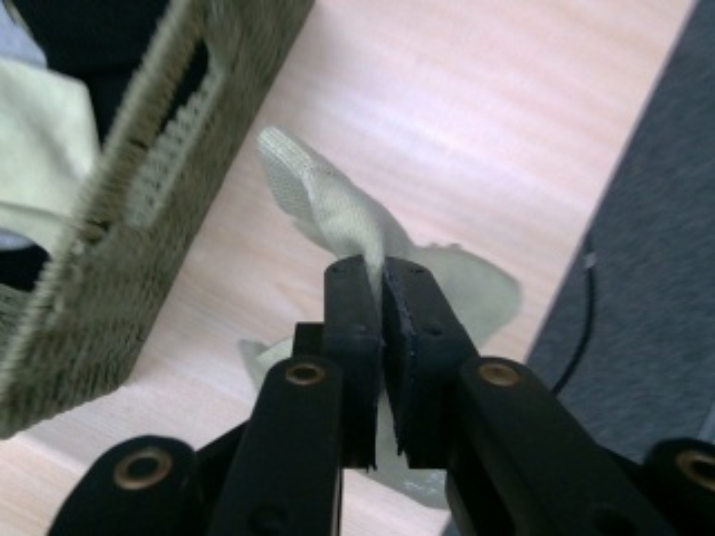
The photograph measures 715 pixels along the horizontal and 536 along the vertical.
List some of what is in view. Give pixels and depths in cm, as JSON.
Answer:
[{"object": "pale sock", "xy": [331, 211], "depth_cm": 14.3}, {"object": "wicker basket", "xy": [68, 291], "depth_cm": 16.6}]

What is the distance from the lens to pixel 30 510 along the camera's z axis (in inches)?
10.48

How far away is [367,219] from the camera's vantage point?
0.460ft

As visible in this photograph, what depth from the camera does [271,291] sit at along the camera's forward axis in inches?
10.75

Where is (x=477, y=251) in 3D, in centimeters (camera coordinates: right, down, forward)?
(6.7, -0.9, 27.8)

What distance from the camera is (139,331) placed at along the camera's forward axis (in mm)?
253

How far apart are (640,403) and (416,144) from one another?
94.0 centimetres

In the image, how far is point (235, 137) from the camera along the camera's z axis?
0.258 meters

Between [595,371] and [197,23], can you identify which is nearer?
[197,23]

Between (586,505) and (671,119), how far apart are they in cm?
114.9

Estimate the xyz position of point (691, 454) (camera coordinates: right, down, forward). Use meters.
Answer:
(0.041, 0.023, 0.062)

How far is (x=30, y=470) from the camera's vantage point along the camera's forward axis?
0.267 meters

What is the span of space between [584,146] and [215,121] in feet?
0.665

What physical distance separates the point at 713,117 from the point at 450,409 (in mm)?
1177

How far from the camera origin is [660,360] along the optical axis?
98.4 cm

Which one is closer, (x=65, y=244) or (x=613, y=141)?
(x=65, y=244)

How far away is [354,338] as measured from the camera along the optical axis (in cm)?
8.2

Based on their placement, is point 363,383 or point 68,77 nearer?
point 363,383
